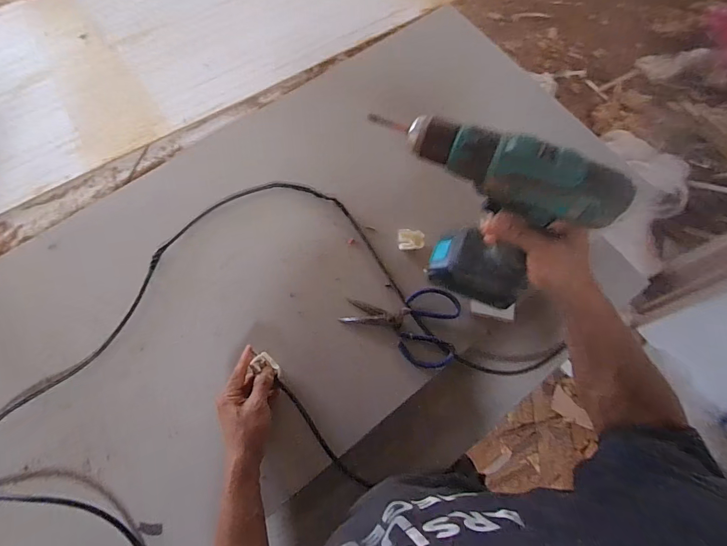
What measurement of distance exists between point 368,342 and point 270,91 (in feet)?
1.97

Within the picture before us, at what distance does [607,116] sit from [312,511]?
196.0 cm

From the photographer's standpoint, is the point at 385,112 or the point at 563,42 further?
the point at 563,42

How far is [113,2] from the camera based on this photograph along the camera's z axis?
869 millimetres

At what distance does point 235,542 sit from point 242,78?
842 mm

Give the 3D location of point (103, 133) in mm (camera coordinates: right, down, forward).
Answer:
(-538, -289, 784)

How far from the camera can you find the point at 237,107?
82.7cm

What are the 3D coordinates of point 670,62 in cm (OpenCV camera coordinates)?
(151.4, -103.9, 187.3)

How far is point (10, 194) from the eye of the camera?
0.74 m

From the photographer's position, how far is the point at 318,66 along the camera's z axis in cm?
86.1

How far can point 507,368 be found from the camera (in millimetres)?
647

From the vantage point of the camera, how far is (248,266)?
658 mm

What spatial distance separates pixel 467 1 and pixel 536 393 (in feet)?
6.50

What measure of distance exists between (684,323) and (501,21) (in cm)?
167.8

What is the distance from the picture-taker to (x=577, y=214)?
0.32 meters

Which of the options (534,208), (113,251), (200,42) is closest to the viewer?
(534,208)

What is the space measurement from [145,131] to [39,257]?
32.1 centimetres

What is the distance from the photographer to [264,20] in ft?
2.90

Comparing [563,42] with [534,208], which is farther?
[563,42]

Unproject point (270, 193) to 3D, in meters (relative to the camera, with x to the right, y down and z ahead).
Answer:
(-0.169, -0.143, 0.685)

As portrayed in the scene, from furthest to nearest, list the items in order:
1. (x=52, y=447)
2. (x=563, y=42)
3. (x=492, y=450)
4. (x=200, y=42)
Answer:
1. (x=563, y=42)
2. (x=492, y=450)
3. (x=200, y=42)
4. (x=52, y=447)

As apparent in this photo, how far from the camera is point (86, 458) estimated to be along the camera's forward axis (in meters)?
0.56

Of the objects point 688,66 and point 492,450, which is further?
point 688,66
